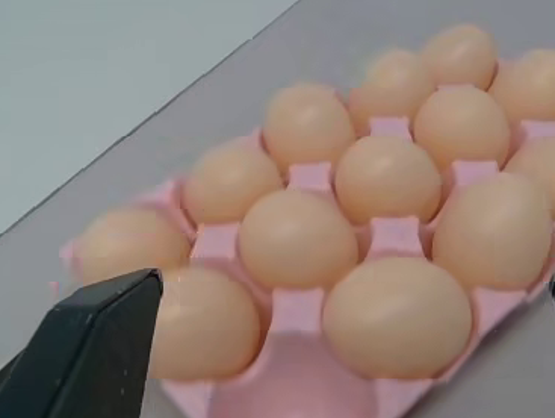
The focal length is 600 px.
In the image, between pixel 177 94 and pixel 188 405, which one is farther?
pixel 177 94

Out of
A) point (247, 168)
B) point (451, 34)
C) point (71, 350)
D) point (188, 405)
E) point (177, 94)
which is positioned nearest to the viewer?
point (71, 350)

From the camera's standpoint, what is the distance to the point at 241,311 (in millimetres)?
182

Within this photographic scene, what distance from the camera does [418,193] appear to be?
0.701 ft

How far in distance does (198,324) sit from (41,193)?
156 mm

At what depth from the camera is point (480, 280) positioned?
0.188 m

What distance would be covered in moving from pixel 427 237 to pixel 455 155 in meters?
0.041

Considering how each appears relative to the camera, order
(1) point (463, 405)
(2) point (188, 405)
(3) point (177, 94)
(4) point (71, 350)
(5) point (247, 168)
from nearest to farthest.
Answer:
(4) point (71, 350) → (2) point (188, 405) → (1) point (463, 405) → (5) point (247, 168) → (3) point (177, 94)

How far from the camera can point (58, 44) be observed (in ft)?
1.364

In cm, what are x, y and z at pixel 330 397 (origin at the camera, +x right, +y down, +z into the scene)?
(1.6, 5.8, 17.8)

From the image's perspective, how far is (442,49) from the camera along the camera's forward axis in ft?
0.953

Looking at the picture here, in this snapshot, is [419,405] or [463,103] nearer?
[419,405]

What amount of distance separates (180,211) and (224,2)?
0.268 metres

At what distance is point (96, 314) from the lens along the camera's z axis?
0.252 ft

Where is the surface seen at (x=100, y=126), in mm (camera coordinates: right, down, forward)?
(-96, -45, 334)

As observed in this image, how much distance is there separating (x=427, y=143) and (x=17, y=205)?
0.628 ft

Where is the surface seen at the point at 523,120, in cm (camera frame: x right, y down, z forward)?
(10.5, -3.8, 25.5)

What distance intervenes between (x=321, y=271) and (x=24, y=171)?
18.7cm

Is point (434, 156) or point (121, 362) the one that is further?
point (434, 156)

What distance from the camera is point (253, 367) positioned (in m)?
0.180

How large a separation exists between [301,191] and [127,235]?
0.200 ft

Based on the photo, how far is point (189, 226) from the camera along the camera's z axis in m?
0.221

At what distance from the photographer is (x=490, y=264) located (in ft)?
0.615
